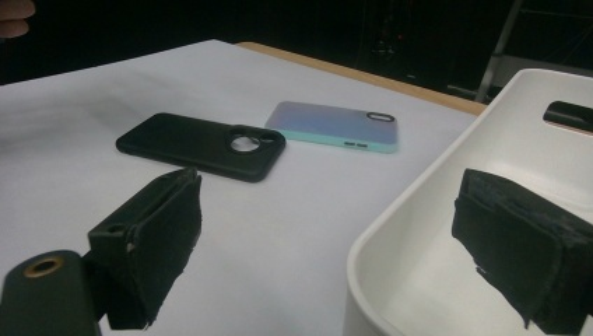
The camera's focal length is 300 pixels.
<question>Of the two, the point at (263,226) and the point at (346,136), which one is farther back?</question>
<answer>the point at (346,136)</answer>
<question>Please give distance of the point at (178,210) from the point at (263,226). Measure in m.</question>
<answer>roughly 0.159 m</answer>
<question>Does the point at (355,142) sit beyond the 0.1 m mark from the camera?</question>
<answer>yep</answer>
<question>Find the depth of the point at (423,45). Measure in m.</question>
<answer>roughly 1.810 m</answer>
<question>Say how far the point at (355,142) is from the point at (423,45). Measure in m.</question>
<answer>roughly 1.796 m</answer>
<question>Which of the point at (178,210) and the point at (462,158) is the camera farther from?</question>
<answer>the point at (462,158)</answer>
<question>What's the depth of the point at (525,165) in this frame (m)?</question>
<answer>roughly 0.279 m</answer>
<question>What's the length of the vector from the point at (525,165) to the point at (346,136) (m)?</question>
<answer>roughly 0.168 m</answer>
